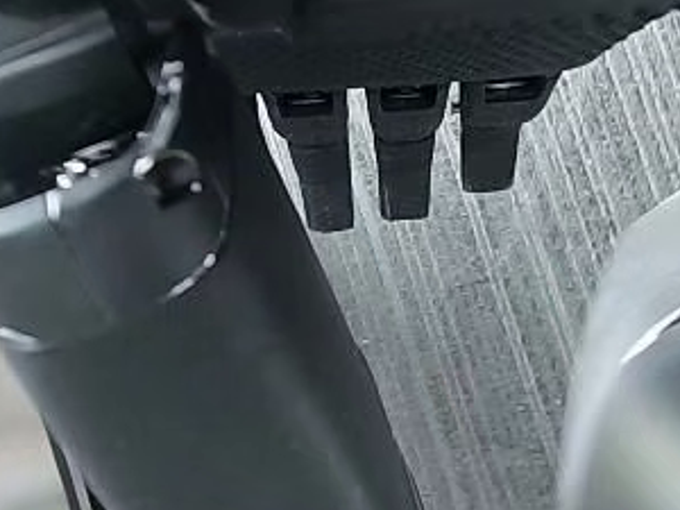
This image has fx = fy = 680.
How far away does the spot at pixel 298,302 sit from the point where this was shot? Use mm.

Maybe 68 mm.

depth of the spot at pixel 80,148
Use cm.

I'd estimate 6.0 cm.

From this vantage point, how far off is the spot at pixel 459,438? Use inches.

It's 26.5 in away.

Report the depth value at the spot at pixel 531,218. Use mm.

Estimated at 627 mm.

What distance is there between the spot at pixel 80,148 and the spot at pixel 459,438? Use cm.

~65.7 cm

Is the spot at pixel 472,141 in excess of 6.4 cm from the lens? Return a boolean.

true

